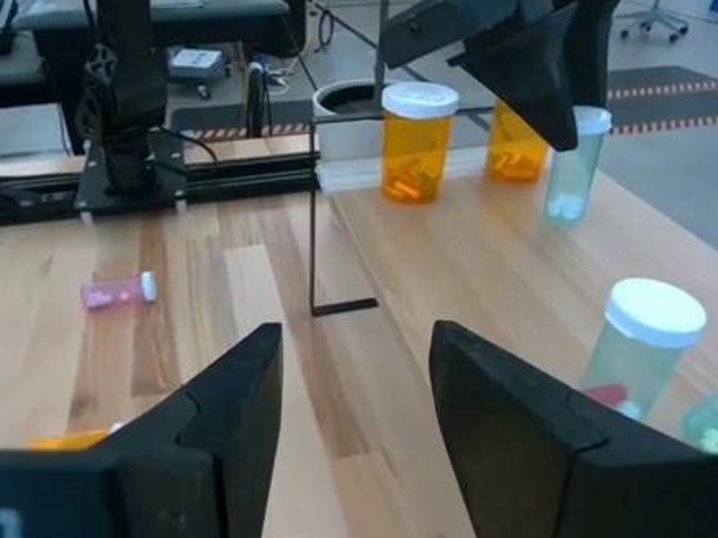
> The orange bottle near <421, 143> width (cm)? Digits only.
4.0
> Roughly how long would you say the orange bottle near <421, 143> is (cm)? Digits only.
7.4
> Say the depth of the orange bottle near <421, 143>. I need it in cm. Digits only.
31.8
